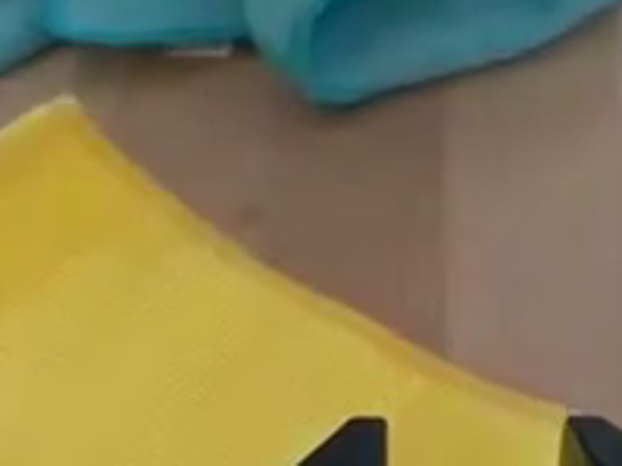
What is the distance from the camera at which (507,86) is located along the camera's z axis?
28.8cm

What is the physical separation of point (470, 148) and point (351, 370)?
0.078 meters

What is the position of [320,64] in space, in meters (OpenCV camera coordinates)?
(0.003, -0.045, 0.279)

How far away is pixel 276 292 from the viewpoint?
0.243 m

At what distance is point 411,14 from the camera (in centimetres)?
28.8

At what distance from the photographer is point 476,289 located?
0.237 meters

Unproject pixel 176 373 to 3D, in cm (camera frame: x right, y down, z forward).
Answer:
(-3.0, 3.2, 23.0)

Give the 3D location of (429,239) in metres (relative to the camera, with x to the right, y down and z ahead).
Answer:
(0.030, 0.002, 0.250)

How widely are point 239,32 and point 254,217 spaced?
73mm

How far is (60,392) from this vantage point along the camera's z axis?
0.755 ft

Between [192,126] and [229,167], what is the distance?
22 millimetres

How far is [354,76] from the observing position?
27.8 cm

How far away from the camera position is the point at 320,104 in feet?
0.952

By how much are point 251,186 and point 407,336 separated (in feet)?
0.215

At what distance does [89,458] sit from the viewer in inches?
8.53

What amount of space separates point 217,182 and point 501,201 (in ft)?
0.246

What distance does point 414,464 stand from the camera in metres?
0.206
